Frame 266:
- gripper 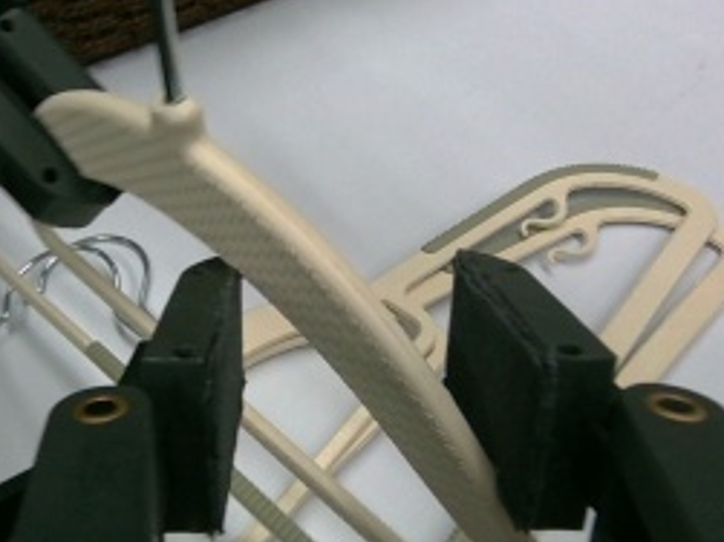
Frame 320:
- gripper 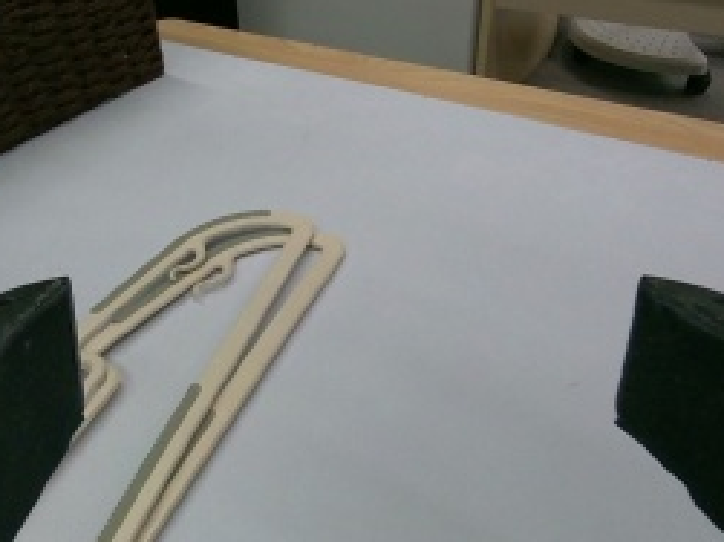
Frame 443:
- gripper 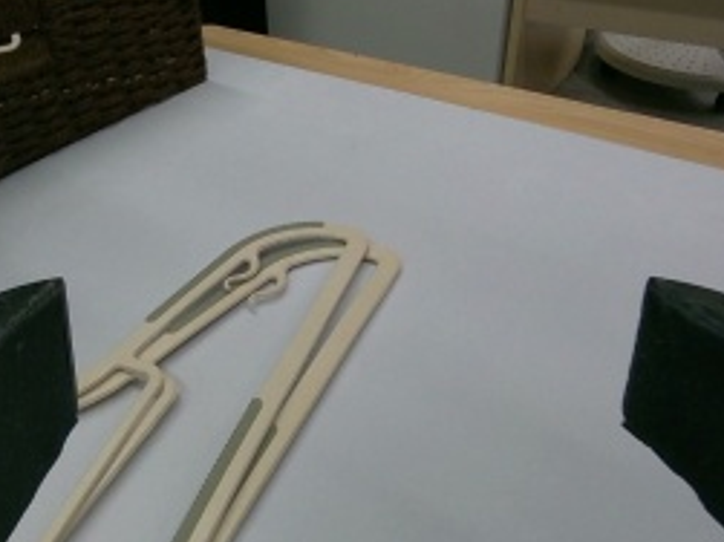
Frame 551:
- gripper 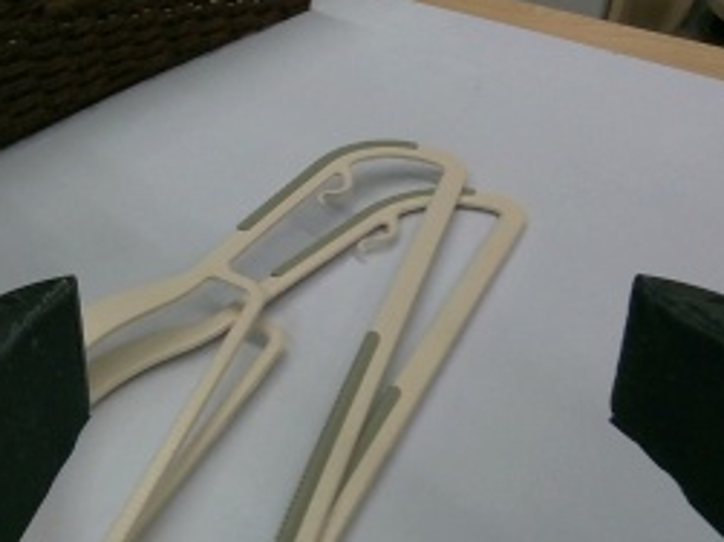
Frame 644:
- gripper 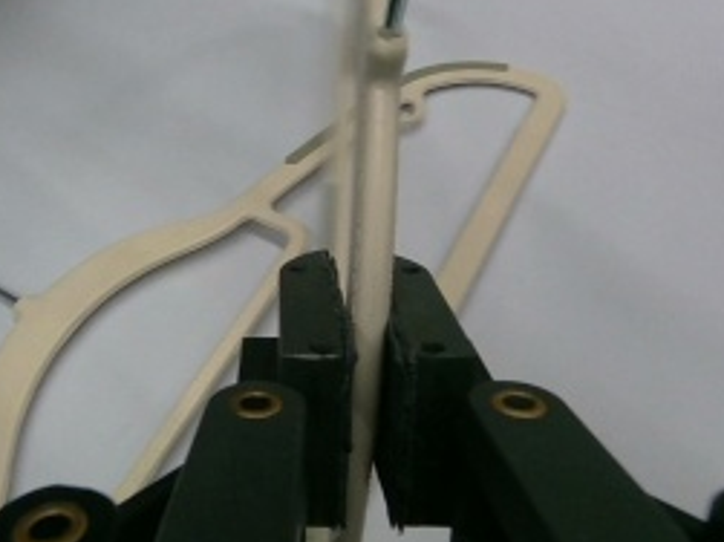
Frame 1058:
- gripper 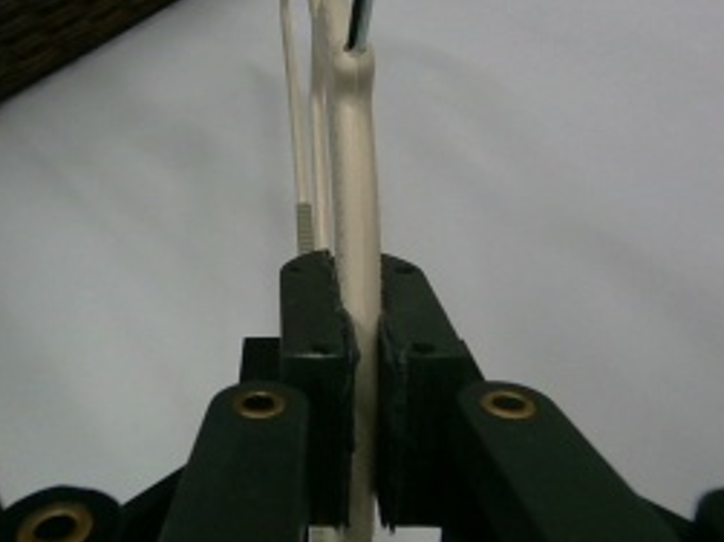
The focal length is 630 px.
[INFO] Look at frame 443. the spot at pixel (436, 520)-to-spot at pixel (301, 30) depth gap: 1.477 metres.
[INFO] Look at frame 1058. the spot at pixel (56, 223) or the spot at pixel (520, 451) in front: The spot at pixel (520, 451).
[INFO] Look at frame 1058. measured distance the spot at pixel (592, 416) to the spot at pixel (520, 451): 0.158 metres.
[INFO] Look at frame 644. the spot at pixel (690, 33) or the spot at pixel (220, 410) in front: The spot at pixel (220, 410).
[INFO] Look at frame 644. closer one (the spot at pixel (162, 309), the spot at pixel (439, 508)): The spot at pixel (439, 508).
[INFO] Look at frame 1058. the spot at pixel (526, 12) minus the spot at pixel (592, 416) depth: 0.141 metres.
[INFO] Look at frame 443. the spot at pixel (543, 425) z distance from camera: 0.272 metres.
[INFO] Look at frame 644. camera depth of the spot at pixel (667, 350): 0.221 metres.
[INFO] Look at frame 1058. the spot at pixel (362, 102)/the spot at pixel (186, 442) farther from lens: The spot at pixel (186, 442).
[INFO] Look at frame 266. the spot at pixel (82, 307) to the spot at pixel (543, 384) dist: 0.222 metres.
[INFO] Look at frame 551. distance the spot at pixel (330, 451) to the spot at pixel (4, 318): 0.165 metres.
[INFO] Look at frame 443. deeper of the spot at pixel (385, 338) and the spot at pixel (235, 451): The spot at pixel (385, 338).
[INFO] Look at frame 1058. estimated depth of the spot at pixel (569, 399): 0.214 metres.
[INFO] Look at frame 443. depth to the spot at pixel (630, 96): 1.833 metres.
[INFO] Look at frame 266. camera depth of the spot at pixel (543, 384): 0.075 metres.
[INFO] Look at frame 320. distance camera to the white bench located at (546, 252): 0.352 metres.
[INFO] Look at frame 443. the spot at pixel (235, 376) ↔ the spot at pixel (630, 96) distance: 1.819 metres.
